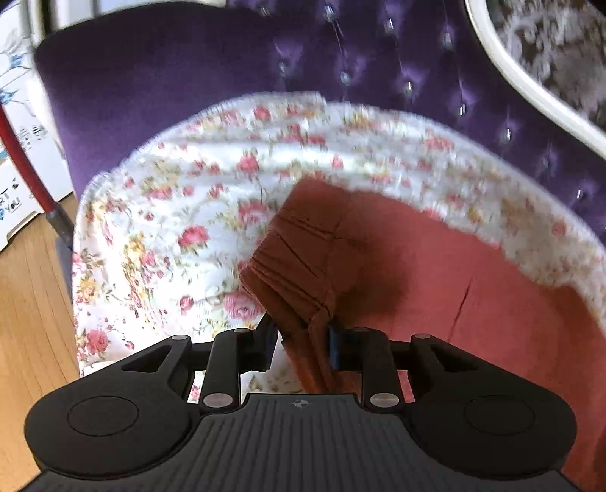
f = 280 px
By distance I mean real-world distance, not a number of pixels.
distance from point 424,413 to point 319,81 is roughly 52 cm
Between point 489,204 and point 129,81, the more distant from the lens is point 489,204.
The image puts point 319,81 at a depth of 44 cm.
Looking at point 394,126 and point 370,379, what sits nearer the lens is point 370,379.
In this image, the depth of point 424,413 is roughly 5 cm.
Looking through the camera, point 178,228 is about 24 cm away.
Point 129,81 lies at a distance from point 489,204 of about 49 cm.
